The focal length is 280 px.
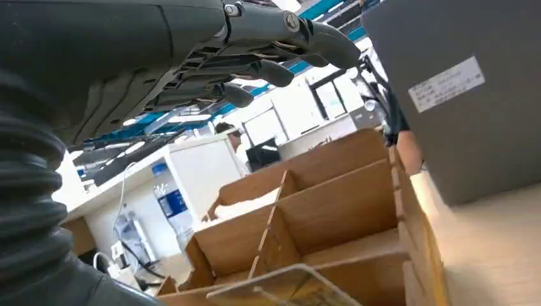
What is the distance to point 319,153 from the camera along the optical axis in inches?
11.29

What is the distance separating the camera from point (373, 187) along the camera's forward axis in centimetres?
22.7

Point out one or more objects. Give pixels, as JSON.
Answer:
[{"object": "card", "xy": [281, 290]}, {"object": "box", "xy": [332, 204]}]

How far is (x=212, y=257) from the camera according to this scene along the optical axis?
305 mm
